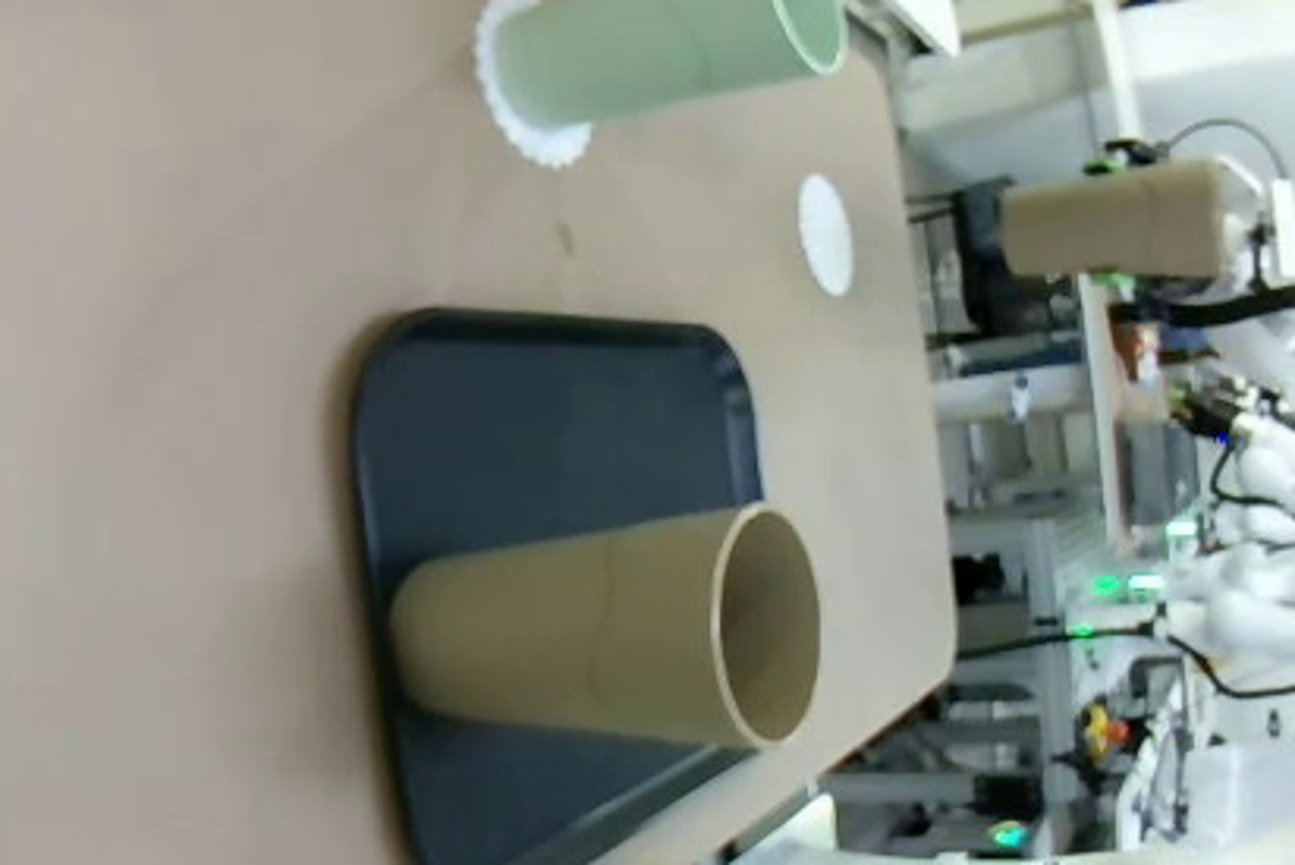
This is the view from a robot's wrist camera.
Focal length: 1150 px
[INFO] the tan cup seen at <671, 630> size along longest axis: 16.5 cm
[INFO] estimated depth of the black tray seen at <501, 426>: 52.6 cm
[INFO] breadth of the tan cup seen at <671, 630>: 7.1 cm
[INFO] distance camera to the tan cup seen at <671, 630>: 36.5 cm
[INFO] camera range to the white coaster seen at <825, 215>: 89.1 cm
